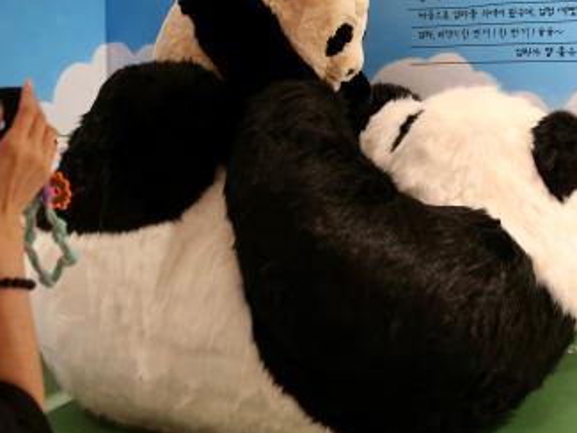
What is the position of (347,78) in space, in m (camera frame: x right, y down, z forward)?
(0.12, -0.29, 1.66)

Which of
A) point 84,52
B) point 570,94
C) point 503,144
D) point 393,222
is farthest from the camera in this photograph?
point 84,52

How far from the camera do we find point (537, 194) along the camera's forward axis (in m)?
1.45

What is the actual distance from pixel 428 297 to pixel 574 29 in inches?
33.9

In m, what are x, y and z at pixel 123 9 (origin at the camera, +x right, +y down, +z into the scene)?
(-0.50, -0.63, 2.47)

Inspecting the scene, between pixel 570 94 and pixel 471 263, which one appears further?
pixel 570 94

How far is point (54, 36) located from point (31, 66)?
0.48 feet

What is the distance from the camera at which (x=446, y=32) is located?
1.90 m

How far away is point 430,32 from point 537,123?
497 mm

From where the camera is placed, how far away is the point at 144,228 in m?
1.42

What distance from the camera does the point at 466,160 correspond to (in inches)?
57.4

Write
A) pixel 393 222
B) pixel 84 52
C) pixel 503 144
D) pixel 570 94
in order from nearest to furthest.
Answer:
pixel 393 222
pixel 503 144
pixel 570 94
pixel 84 52

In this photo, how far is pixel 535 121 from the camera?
5.04 feet

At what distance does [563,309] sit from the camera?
1.40 metres

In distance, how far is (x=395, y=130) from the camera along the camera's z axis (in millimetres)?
1615

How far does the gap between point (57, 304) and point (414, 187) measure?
2.23 feet

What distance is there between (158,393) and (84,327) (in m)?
0.18

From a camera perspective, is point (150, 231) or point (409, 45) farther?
point (409, 45)

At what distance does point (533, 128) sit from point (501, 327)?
0.44m

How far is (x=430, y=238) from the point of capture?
1260mm

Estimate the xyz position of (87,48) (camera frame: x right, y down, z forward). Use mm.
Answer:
(-600, -506, 2461)

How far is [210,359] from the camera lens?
4.40 feet

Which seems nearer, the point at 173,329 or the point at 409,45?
the point at 173,329
